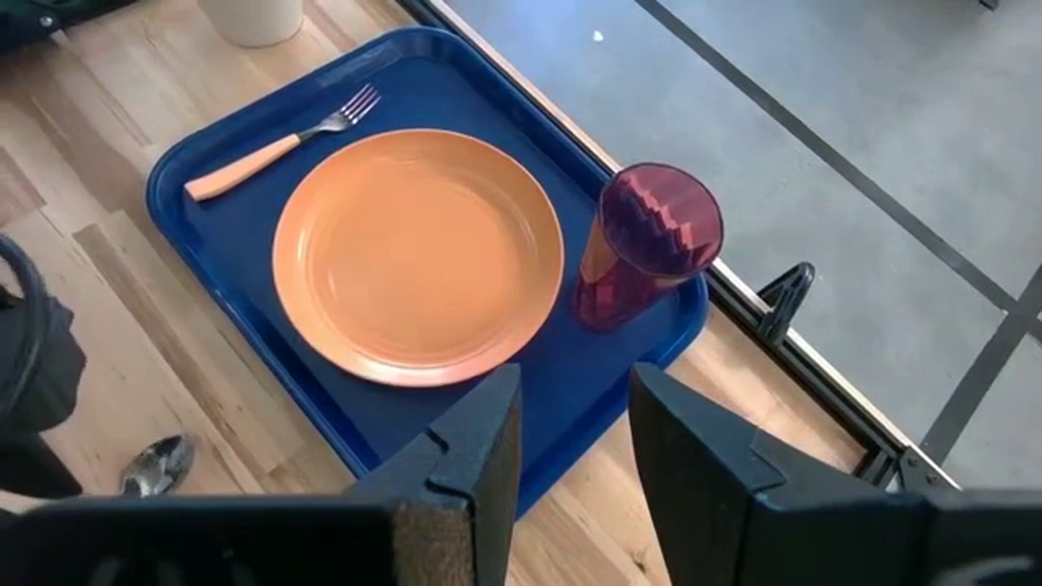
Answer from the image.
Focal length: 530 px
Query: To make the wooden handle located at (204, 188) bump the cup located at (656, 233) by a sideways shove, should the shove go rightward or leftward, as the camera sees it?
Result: rightward
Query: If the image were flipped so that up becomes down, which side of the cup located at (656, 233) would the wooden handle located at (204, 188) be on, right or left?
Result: left
